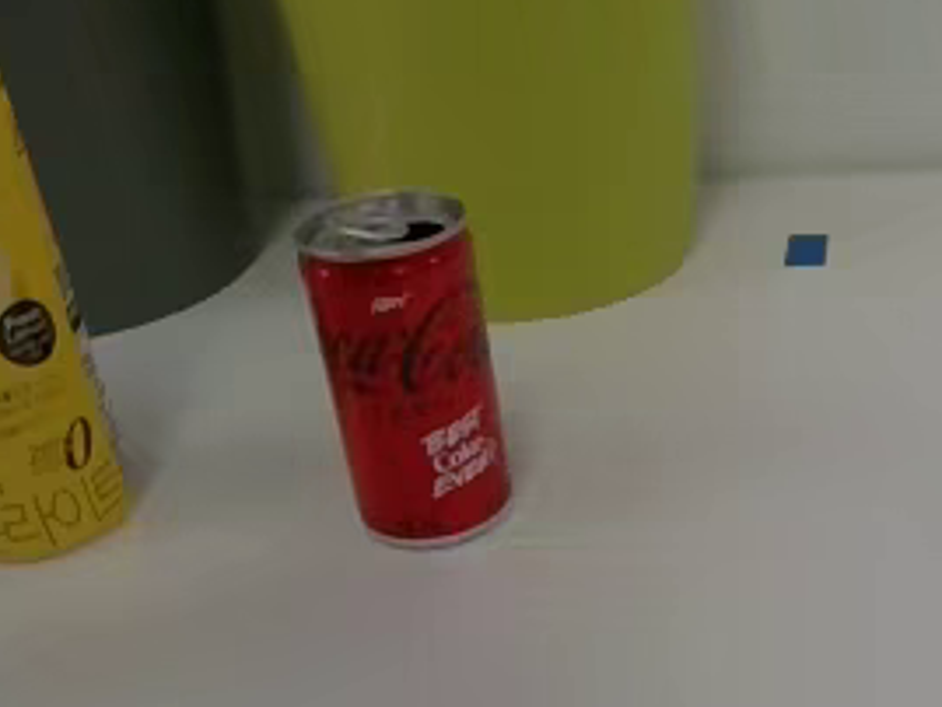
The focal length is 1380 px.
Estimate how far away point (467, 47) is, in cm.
52.6
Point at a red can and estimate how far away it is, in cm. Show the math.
Pixel: (407, 372)
Opposite edges: (373, 198), (442, 545)
Span in pixels = sqrt((442 - 373)^2 + (545 - 198)^2) = 354 px
Actual span ≈ 11.2 cm
Depth = focal length * actual span / span in pixels = 1380 * 11.2 / 354 = 43.7 cm
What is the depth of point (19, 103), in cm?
54.4
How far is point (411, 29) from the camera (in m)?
0.523
